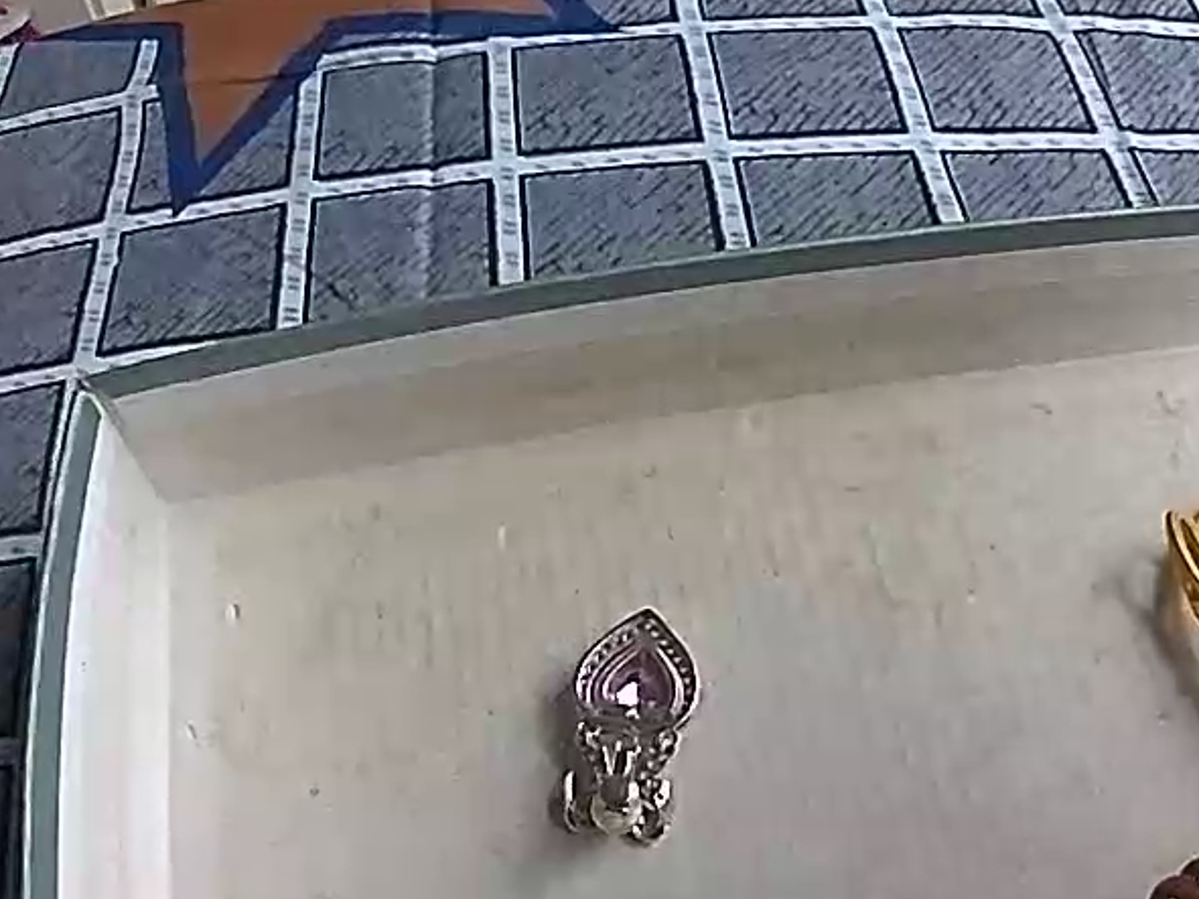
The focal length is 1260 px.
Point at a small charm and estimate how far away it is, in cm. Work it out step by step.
Pixel: (638, 688)
Edges: (605, 834), (650, 609)
Apparent span = √((650 − 605)² + (834 − 609)²) = 229 px
True span ≈ 3.4 cm
Distance = focal length × true span ÷ apparent span = 1260 × 3.4 ÷ 229 = 18.7 cm
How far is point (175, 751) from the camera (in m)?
0.19
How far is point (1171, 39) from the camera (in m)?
0.25
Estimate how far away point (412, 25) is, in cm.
26.1
